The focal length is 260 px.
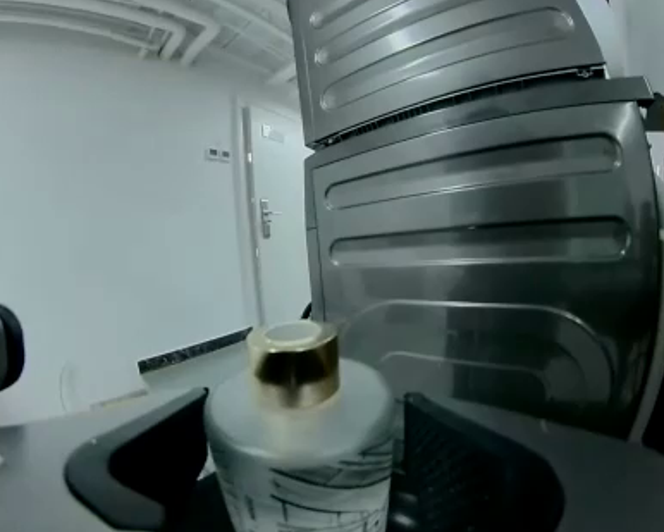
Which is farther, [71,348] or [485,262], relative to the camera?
[71,348]

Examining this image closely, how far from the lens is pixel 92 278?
108.7 centimetres

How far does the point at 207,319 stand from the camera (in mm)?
1699

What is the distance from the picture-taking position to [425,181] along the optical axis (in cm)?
33.1

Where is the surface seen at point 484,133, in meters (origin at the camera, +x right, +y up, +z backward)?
(0.189, 0.160, -0.278)

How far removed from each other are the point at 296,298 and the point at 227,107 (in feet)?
5.874

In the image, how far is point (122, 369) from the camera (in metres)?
1.207

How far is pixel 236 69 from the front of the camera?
5.995ft

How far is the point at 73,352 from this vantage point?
97.7cm

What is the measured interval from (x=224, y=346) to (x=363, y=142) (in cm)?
184.6

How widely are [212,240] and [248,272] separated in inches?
16.10

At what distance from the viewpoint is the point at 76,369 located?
38.71 inches

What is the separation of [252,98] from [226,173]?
789mm

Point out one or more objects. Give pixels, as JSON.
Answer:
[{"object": "squat frosted glass bottle", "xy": [298, 472]}]

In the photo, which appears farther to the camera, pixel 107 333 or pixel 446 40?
pixel 107 333

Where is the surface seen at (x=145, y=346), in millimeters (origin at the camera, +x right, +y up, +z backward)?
(-1155, -516, -1331)

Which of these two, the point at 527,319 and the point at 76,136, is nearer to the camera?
the point at 527,319

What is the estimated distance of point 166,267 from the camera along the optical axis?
1.459 metres
